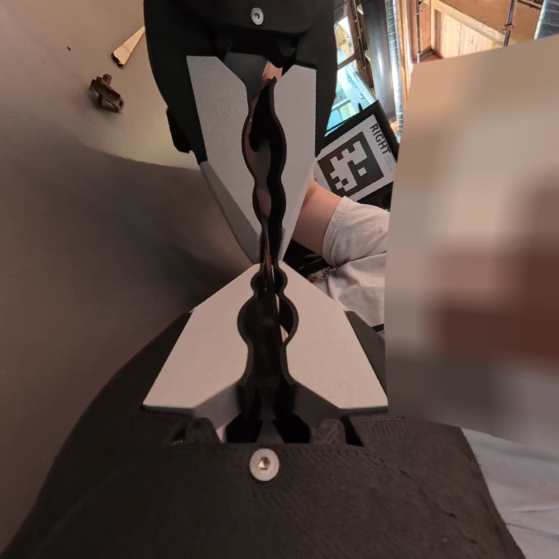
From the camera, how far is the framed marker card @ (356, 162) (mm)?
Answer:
Roughly 799 millimeters
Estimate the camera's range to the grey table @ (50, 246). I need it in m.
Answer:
Roughly 0.108 meters
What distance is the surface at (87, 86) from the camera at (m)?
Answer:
Roughly 0.163 meters
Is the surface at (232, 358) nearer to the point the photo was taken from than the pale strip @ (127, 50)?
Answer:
Yes
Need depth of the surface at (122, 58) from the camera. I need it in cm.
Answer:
Roughly 20.2 centimeters
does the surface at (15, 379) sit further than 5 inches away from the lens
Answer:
No
